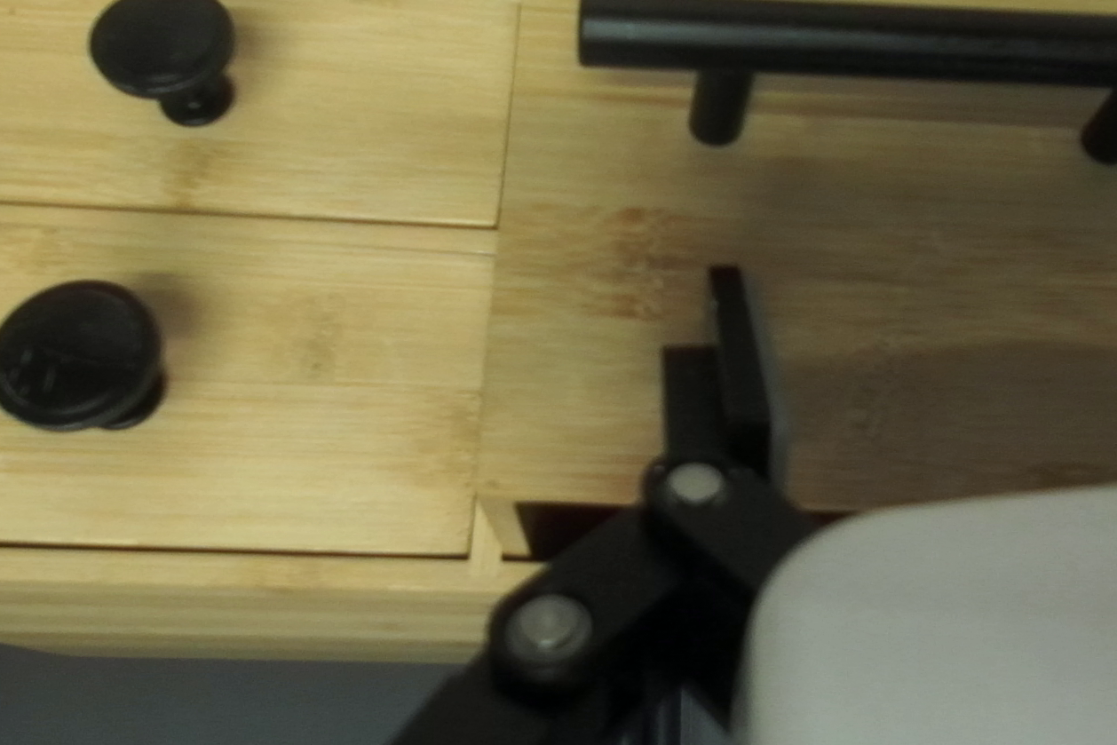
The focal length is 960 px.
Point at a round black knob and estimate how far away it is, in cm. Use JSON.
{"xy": [162, 42], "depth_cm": 21.3}
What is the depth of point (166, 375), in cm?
19.7
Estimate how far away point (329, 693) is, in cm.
46.7
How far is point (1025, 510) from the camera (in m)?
0.082
